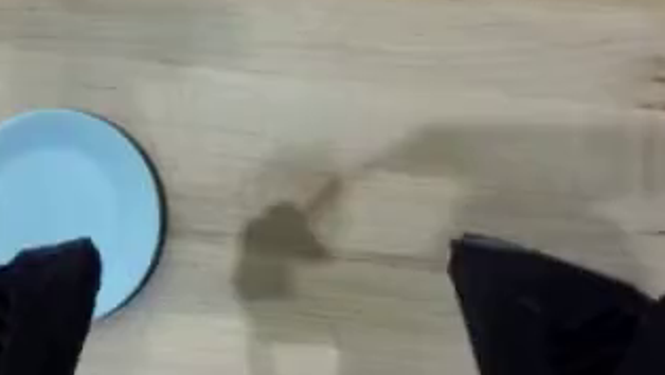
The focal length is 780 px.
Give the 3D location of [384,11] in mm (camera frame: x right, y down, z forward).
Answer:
(26, -89, 398)

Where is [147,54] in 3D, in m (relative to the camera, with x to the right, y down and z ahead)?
(-0.098, -0.070, 0.402)

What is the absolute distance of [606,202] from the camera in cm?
39.4

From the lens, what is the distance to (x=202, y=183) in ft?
1.316

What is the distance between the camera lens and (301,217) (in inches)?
15.72

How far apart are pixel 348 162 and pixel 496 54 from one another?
9.1cm

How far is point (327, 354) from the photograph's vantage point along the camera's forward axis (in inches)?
15.67

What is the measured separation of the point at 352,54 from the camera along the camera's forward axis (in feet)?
1.308

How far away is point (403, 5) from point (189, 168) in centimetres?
13.8

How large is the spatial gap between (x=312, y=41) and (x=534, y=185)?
13.3 cm

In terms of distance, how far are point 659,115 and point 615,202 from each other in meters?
0.047

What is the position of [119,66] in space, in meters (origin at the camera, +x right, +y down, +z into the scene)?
(-0.113, -0.064, 0.403)

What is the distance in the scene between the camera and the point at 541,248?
395 mm

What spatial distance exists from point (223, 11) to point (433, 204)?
147 millimetres

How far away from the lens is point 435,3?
398mm

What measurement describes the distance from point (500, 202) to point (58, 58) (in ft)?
0.795

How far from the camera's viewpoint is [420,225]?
1.303 ft

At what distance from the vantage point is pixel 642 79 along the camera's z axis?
39.4 centimetres
